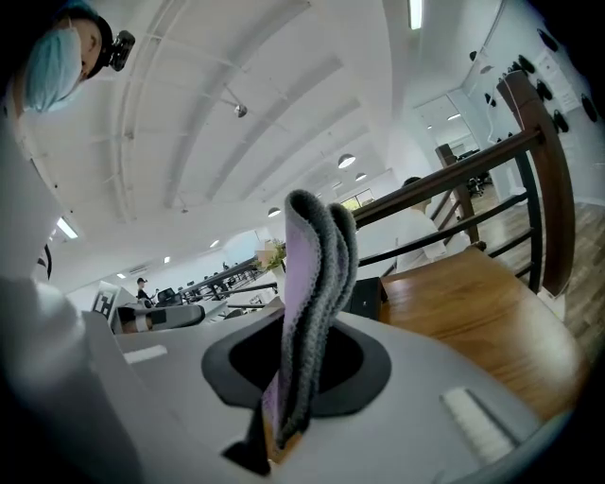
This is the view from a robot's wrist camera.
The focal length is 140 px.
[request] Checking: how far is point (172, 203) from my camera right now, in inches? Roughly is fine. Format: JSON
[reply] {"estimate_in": 159}
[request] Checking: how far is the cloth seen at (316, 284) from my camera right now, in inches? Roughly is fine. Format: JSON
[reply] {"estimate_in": 3}
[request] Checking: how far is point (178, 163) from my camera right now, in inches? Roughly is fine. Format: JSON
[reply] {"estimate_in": 111}
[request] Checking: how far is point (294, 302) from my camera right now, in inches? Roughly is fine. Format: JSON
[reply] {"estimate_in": 3}
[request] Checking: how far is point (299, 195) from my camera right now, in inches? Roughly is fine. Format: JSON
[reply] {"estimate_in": 3}
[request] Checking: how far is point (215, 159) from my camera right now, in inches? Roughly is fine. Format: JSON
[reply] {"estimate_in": 133}
